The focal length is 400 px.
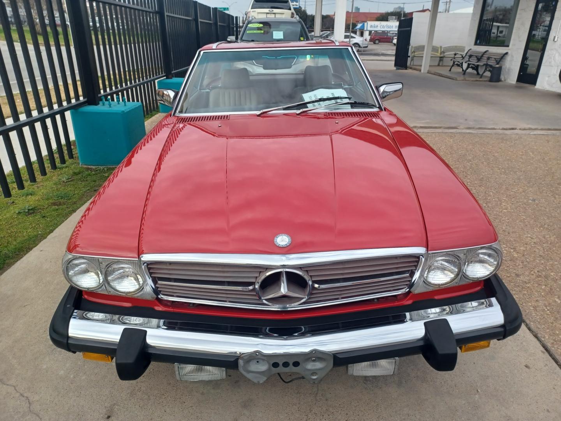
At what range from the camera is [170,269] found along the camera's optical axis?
1748 millimetres

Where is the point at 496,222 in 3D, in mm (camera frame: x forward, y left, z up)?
(3891, -2108, -116)

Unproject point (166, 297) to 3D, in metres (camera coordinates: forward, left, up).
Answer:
(1.80, 0.51, -0.39)

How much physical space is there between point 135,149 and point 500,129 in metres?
6.84

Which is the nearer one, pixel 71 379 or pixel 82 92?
pixel 71 379

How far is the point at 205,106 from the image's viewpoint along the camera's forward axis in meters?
3.08

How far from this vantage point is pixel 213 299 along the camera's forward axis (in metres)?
1.80

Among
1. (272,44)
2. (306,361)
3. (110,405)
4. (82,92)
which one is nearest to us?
(306,361)

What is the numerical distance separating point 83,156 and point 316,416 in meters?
4.90

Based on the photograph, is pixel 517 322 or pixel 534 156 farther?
pixel 534 156

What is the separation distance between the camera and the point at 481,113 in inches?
331

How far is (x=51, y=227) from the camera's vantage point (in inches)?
155

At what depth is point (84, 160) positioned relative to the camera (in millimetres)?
5551

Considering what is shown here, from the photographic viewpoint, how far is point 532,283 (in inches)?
117

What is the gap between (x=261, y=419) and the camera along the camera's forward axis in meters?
2.03

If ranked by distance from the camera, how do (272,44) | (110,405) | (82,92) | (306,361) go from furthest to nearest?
(82,92) → (272,44) → (110,405) → (306,361)

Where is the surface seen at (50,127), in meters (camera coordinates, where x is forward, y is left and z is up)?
(8.46, 4.87, 1.77)

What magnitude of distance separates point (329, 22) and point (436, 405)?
8105cm

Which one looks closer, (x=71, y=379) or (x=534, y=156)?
(x=71, y=379)

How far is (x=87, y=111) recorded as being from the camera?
5.23 meters

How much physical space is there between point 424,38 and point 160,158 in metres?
28.3

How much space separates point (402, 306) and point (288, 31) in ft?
31.5

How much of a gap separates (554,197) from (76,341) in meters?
4.91
